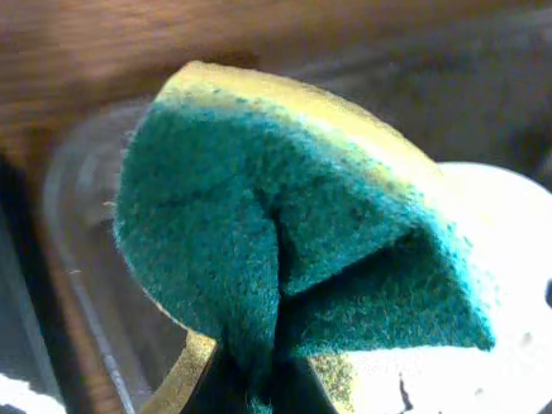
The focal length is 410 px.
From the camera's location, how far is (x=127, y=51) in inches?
7.29

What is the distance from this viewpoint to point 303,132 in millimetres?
74

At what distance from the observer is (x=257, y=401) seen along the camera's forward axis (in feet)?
0.21

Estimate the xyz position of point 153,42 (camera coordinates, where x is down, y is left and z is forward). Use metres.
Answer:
(-0.076, 0.056, 0.185)

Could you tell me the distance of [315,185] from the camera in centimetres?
7.5

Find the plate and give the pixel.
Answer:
(515,275)

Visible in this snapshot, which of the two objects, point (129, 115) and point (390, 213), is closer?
point (390, 213)

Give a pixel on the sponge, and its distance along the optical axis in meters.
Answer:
(288, 237), 0.078 meters

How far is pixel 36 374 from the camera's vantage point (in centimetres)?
22.8

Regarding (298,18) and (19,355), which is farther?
(19,355)

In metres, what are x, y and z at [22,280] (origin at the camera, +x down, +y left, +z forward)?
(0.038, 0.133, 0.210)

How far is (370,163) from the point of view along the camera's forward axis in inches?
2.98

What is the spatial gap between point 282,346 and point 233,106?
0.05m

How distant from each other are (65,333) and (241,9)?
0.19 meters

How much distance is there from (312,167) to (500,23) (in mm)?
179

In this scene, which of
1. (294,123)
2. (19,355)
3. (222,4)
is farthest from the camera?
(19,355)

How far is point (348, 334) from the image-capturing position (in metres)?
0.08

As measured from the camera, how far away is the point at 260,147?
0.243 feet

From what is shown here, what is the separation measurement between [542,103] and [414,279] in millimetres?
186
